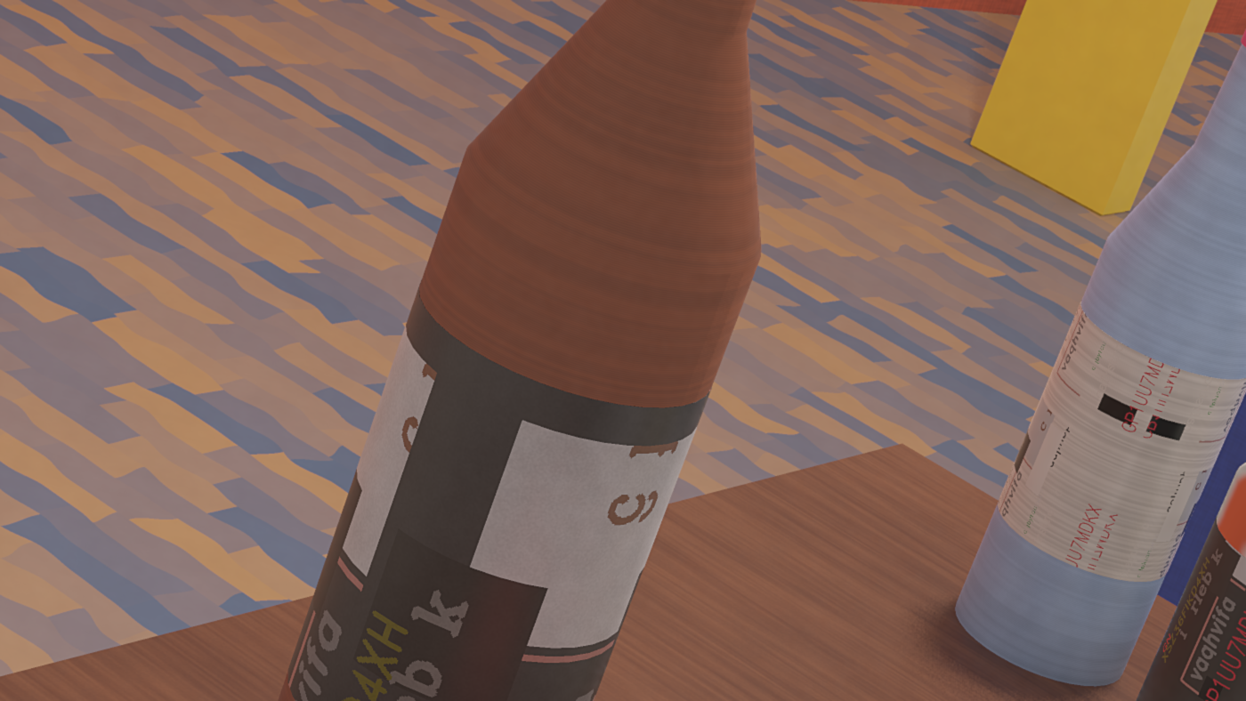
Q: distance the point at [227, 121] and the point at [1088, 253]
I need it in m. A rough figure will do.
A: 1.1
Q: Range to the point at [758, 96] in m? A rough figure will do.
A: 4.3
Q: Please determine how far apart the point at [1047, 97] and the point at [1112, 254] are. I need it in m. A rough figure will do.
A: 3.2
Q: please estimate depth for the point at [1112, 254]
I need it in m. A rough figure will do.
A: 1.1
Q: Depth check: which is nearer the camera, the point at [227, 121] or the point at [1047, 97]?
A: point at [227, 121]
Q: What's the range from the camera to the point at [376, 143] in m? A rough figure will do.
A: 3.6
Q: Depth of the point at [1088, 253] from the viewer in m? A rough figure will do.
A: 4.1
Q: Give the depth of the point at [994, 152] relative to the camera. I need it in m. A rough figure will do.
A: 4.3
